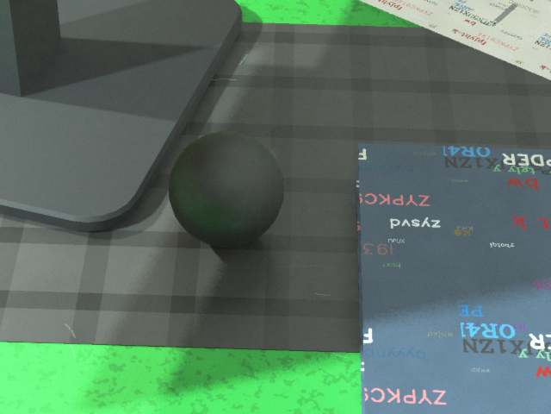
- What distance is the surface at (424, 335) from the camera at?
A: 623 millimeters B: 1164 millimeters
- A
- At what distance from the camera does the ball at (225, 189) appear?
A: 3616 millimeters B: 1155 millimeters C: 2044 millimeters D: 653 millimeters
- D
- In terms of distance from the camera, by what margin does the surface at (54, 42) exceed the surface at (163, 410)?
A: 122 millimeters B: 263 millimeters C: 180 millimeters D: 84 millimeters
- C
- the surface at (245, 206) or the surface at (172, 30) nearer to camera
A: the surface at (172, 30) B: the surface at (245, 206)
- B
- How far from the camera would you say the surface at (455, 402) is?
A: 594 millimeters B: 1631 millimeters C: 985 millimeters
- A
